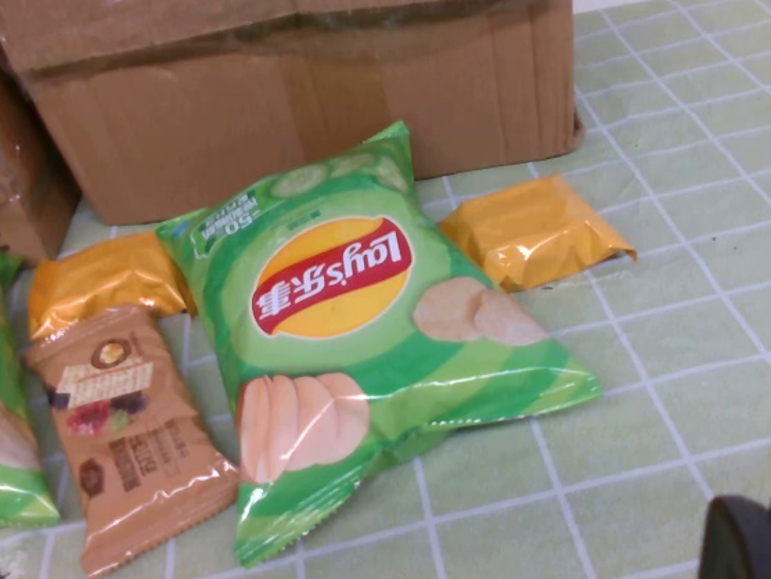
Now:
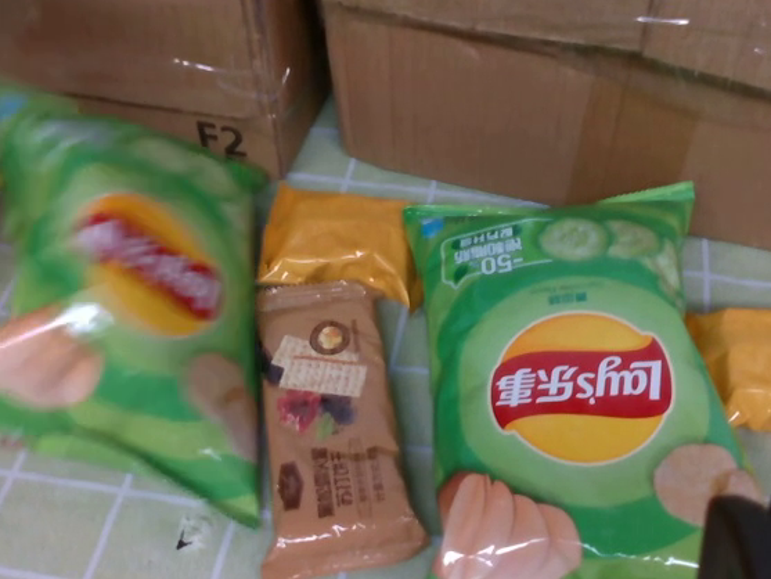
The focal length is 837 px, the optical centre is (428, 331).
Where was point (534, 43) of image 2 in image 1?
[211, 42]
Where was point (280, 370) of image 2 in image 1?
[66, 395]
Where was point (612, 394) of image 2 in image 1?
[360, 270]
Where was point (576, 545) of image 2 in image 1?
[362, 398]
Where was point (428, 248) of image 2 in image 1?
[181, 243]
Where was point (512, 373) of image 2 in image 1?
[268, 290]
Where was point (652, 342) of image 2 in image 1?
[384, 221]
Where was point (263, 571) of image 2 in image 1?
[84, 564]
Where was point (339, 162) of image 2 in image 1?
[102, 233]
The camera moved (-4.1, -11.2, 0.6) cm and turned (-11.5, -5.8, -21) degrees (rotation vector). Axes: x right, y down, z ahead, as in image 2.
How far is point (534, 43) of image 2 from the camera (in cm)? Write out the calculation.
Same point in image 1: (211, 42)
Lens distortion: small
With the camera's turn undone = (211, 42) rotated by (11.5, 5.8, 21) degrees = (440, -204)
Parallax in y = -204 - 43 = -247 px
Pixels from centre = -204 - 331 = -535 px
Depth = (focal length · move down - pixels from centre · move ahead) / parallax = (837 · (-11.2) - (-535) · 0.6) / (-247) = (-9374.4 - (-321)) / (-247) = -9053.4 / (-247) = 36.7 cm
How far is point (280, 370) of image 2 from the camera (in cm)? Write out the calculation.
Same point in image 1: (66, 395)
Lens distortion: small
With the camera's turn undone = (66, 395) rotated by (11.5, 5.8, 21) degrees = (187, 114)
Parallax in y = 114 - 370 = -256 px
Pixels from centre = 114 - 331 = -217 px
Depth = (focal length · move down - pixels from centre · move ahead) / parallax = (837 · (-11.2) - (-217) · 0.6) / (-256) = (-9374.4 - (-130.2)) / (-256) = -9244.2 / (-256) = 36.1 cm
